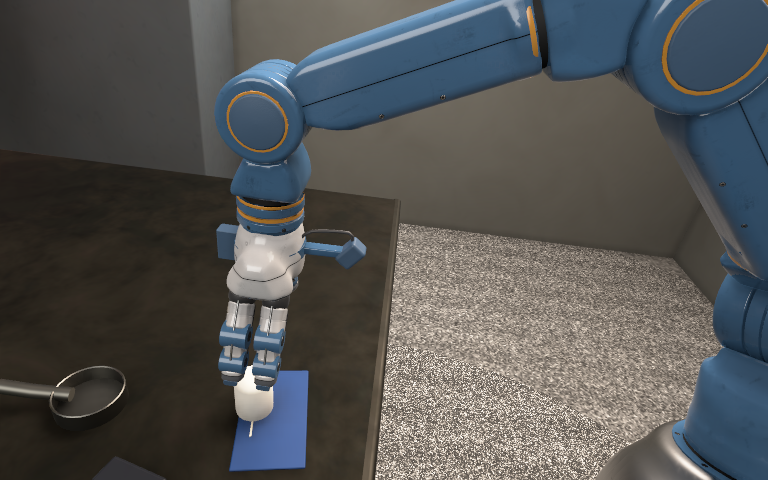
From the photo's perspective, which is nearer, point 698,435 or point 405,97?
point 405,97

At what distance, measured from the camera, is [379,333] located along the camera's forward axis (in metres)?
0.705

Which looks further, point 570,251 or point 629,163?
point 570,251

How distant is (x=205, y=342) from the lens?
65.1 centimetres

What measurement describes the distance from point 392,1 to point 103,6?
1229 mm

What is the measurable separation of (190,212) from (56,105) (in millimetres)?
1679

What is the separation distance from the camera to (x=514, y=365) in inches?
73.84

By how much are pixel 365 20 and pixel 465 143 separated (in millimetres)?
802

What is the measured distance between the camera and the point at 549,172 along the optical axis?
101.27 inches

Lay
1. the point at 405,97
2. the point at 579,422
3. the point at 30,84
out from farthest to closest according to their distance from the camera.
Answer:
1. the point at 30,84
2. the point at 579,422
3. the point at 405,97

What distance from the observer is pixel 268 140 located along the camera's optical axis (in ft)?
1.153

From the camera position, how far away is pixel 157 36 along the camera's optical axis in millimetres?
1930

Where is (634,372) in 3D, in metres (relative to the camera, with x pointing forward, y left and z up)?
(1.914, -1.027, -0.543)

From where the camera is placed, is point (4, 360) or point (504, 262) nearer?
point (4, 360)

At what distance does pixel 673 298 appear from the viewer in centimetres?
241.6

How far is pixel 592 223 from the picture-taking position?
2.709 metres

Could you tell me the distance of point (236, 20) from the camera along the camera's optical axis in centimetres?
229.6

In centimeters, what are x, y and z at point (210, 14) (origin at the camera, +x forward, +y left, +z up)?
(205.3, 76.3, 99.1)

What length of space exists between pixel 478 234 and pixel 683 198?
1.133 m

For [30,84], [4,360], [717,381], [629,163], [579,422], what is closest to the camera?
[717,381]

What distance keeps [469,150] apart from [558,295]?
89.1 centimetres

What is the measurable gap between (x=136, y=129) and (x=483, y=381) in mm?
1877

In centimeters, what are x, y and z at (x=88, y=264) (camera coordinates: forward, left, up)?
(77.3, 48.9, -4.1)
